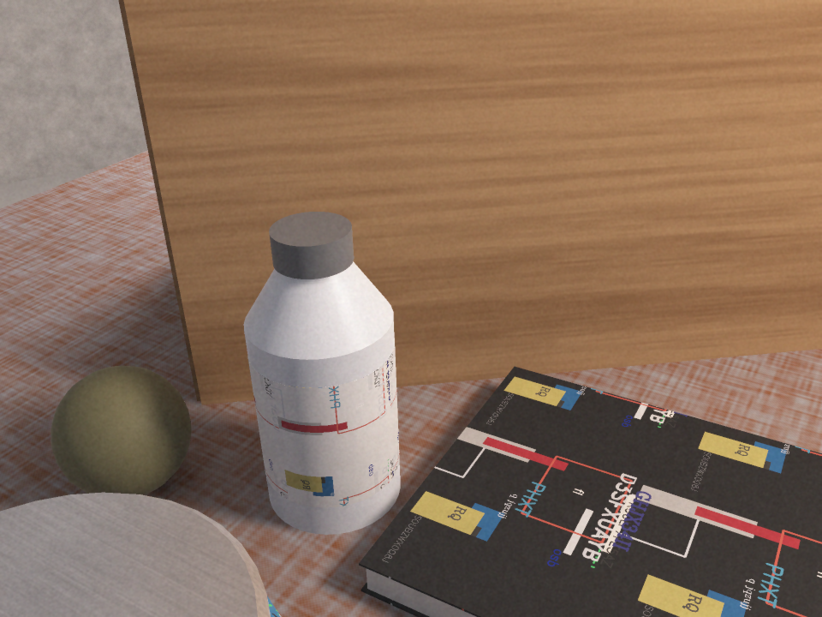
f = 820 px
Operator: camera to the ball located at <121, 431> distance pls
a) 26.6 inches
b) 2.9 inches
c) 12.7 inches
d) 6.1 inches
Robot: c
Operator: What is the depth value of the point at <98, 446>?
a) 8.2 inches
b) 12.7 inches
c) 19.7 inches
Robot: b
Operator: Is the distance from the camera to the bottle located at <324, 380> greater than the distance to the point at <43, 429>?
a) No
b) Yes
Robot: a
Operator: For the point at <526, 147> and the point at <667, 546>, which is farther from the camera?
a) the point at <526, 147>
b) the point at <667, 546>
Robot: a
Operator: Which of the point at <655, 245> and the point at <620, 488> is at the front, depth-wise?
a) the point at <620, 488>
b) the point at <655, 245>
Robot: a
